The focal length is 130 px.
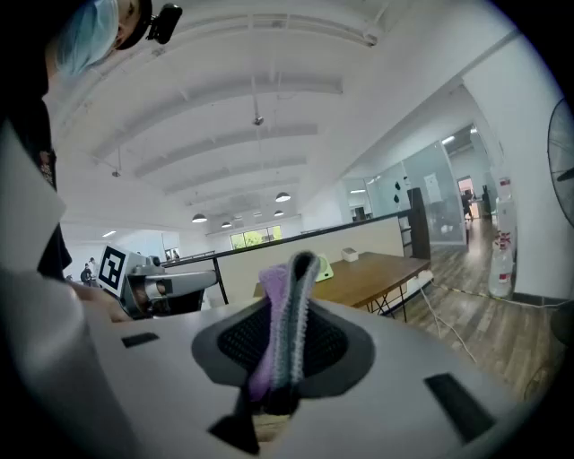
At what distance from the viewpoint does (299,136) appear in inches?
134.92

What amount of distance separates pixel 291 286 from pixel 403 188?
468.1 cm

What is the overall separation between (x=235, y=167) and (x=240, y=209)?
8.298 ft

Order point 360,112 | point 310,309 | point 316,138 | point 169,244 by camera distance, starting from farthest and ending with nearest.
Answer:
point 169,244 > point 316,138 > point 360,112 > point 310,309

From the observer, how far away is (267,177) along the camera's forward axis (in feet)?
16.401

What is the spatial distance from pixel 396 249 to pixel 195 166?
4986 millimetres

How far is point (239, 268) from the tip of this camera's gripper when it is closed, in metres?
0.994

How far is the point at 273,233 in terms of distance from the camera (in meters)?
6.387

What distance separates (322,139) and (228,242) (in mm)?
5647

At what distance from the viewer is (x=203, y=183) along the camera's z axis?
3.990 m

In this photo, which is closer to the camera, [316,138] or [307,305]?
[307,305]

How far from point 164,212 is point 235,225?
3101 mm

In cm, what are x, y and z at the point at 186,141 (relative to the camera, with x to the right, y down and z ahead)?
(-256.4, -220.2, 249.7)

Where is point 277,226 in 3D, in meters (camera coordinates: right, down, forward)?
(-0.571, -0.164, 6.440)

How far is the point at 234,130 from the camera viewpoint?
2.748 metres

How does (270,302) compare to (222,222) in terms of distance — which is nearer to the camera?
(270,302)

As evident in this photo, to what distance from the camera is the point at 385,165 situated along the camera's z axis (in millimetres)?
3526

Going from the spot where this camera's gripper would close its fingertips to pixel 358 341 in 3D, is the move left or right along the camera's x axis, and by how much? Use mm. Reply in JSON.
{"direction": "right", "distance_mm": 37}

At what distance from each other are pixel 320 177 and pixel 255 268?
392.4cm

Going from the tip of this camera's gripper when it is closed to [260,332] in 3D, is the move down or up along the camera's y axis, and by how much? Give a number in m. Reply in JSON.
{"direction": "down", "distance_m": 0.020}

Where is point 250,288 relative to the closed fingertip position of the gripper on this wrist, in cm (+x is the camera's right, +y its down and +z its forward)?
(-29.8, 40.7, 88.3)

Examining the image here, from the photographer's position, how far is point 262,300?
9.3 cm

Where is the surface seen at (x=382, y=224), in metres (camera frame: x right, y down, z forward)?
(0.941, -0.053, 1.207)

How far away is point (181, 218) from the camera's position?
5.009 meters

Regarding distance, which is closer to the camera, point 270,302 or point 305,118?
point 270,302

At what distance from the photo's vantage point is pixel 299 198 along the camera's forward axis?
246.69 inches

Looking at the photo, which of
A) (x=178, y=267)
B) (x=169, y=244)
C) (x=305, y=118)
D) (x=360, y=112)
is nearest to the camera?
(x=178, y=267)
